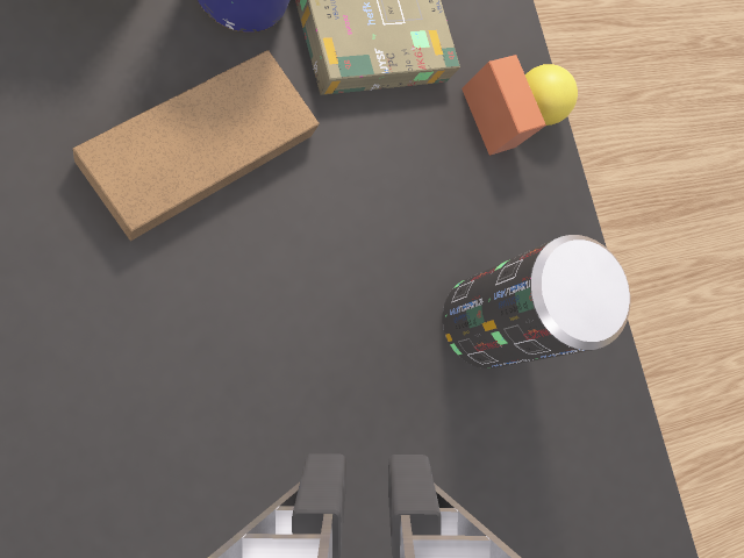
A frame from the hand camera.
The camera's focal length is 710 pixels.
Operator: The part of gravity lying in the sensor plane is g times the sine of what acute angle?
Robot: 23°.
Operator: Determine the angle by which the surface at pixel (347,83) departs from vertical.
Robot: 1°.
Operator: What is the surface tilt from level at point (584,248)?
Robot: 0°.
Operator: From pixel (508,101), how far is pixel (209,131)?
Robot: 20.8 centimeters.
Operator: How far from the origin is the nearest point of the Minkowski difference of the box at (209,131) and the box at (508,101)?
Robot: 13.0 centimeters.
